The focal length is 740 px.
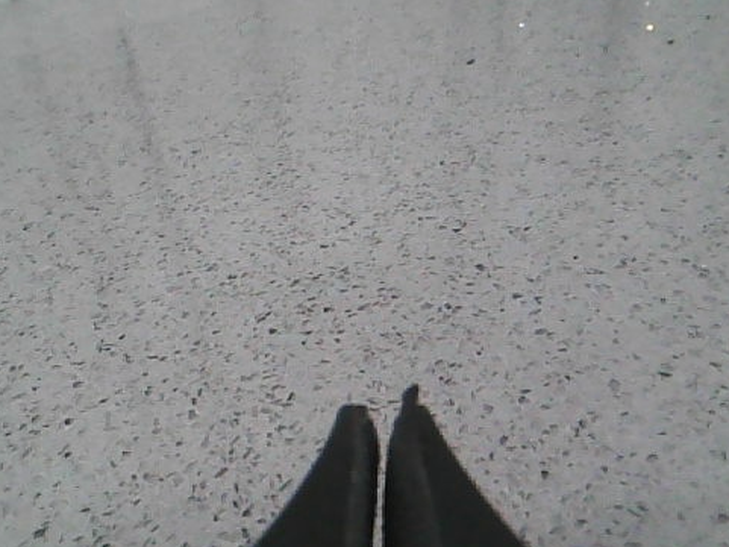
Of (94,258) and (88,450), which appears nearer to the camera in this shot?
(88,450)

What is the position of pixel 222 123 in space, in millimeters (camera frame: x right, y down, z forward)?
(-67, -70, 350)

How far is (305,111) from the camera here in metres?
0.350

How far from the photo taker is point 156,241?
27.0 cm

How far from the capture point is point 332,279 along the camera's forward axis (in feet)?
0.782

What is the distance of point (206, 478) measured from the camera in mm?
181

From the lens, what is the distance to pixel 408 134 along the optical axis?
31.8 cm

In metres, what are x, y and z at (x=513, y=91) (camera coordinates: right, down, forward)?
(0.068, -0.084, 0.340)

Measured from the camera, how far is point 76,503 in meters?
0.180

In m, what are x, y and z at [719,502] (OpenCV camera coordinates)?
(0.075, 0.048, 0.159)

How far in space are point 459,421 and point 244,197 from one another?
0.460 feet

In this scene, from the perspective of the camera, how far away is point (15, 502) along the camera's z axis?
183mm

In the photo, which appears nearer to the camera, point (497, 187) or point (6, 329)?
point (6, 329)

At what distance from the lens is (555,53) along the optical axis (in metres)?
0.371

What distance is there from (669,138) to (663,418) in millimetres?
146

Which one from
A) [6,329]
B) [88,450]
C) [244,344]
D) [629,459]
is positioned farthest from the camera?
[6,329]

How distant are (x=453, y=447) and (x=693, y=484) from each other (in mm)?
53

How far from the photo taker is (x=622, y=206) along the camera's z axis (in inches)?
9.89

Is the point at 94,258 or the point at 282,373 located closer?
the point at 282,373

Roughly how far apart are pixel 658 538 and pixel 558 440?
0.030 m

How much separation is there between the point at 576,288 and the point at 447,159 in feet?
0.310

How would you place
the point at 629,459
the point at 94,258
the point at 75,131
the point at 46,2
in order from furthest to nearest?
1. the point at 46,2
2. the point at 75,131
3. the point at 94,258
4. the point at 629,459

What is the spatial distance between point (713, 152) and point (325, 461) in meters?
0.233
